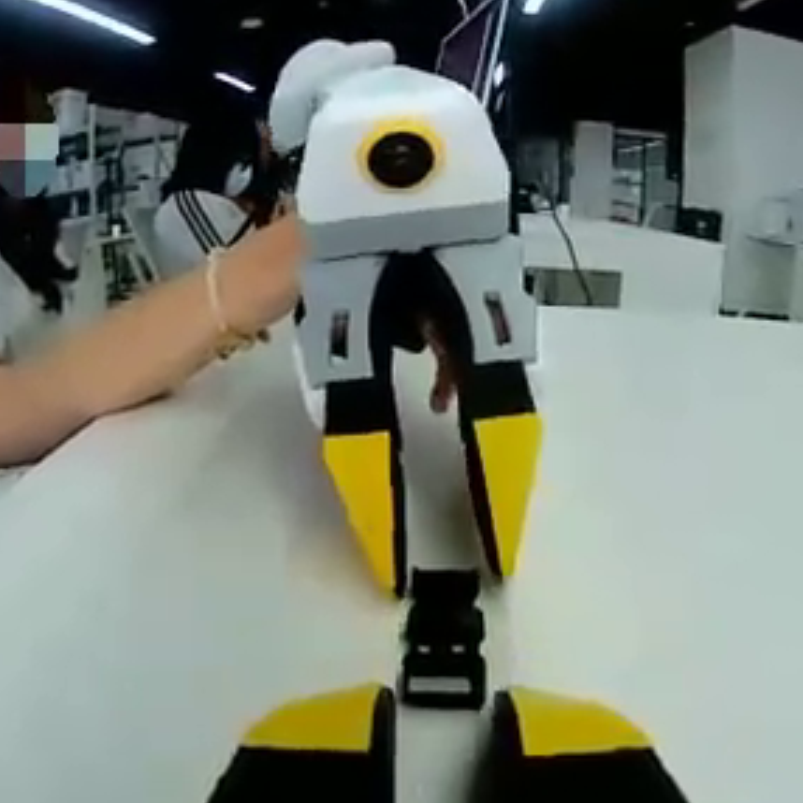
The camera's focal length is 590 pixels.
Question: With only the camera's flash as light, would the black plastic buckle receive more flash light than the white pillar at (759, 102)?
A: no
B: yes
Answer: B: yes

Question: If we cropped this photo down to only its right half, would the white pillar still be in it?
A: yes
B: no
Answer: A: yes

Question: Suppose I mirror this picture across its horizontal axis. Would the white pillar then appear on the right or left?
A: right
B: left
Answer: A: right

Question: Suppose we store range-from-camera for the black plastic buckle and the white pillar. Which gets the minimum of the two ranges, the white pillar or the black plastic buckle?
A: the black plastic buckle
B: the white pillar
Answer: A: the black plastic buckle

